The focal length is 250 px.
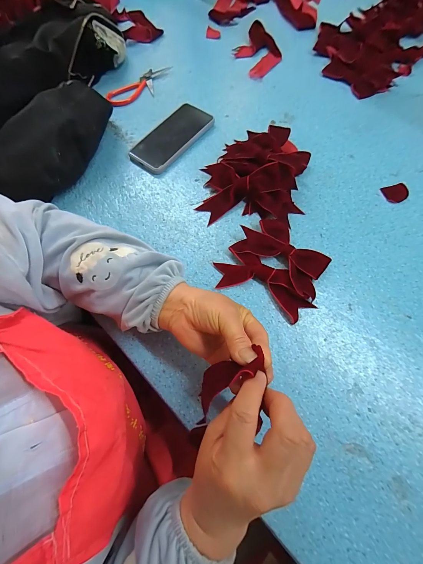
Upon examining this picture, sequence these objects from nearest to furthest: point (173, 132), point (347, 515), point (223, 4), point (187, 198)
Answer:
point (347, 515) → point (187, 198) → point (173, 132) → point (223, 4)

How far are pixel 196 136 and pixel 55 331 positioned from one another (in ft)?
1.313

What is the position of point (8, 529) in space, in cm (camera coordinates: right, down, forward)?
(-13.1, 15.9, 16.3)

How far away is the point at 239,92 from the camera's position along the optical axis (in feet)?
1.699

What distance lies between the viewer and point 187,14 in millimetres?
635

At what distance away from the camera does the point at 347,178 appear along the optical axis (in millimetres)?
430

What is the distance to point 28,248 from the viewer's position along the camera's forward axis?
27.3 centimetres

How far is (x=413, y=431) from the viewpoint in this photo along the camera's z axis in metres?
0.290

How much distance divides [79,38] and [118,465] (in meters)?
0.684

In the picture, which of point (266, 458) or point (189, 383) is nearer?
point (266, 458)

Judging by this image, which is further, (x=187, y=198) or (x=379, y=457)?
(x=187, y=198)

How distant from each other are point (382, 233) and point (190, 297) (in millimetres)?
320

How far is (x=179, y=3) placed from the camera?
0.664 meters

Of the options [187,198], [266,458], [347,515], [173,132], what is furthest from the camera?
[173,132]

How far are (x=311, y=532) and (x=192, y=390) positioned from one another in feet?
0.599

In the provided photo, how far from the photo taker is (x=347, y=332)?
0.335 meters

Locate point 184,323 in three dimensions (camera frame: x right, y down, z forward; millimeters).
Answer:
(-28, 43, 267)

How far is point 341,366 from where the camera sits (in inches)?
12.55

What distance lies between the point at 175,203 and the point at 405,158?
1.335ft

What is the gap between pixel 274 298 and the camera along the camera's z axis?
0.356 metres

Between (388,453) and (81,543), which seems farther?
(388,453)

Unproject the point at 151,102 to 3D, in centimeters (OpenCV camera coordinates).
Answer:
(-12.1, -36.4, 51.6)

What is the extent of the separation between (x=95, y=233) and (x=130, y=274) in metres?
0.072
